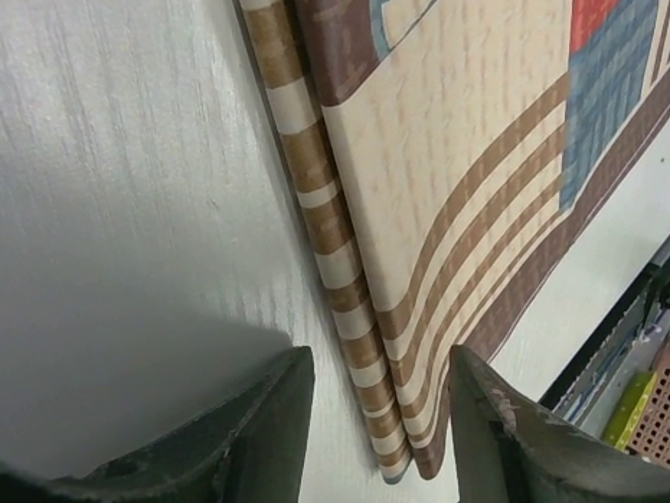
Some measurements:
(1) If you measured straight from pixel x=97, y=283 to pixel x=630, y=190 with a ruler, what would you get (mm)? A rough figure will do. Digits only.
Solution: 366
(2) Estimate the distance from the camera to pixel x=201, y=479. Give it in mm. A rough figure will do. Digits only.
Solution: 67
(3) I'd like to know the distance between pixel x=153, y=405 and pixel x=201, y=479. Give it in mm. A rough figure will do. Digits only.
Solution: 49
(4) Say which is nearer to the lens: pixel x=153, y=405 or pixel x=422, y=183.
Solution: pixel x=153, y=405
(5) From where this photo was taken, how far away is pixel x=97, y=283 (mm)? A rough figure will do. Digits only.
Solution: 93
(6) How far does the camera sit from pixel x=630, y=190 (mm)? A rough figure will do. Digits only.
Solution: 367
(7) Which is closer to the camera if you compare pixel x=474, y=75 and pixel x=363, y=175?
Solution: pixel x=363, y=175
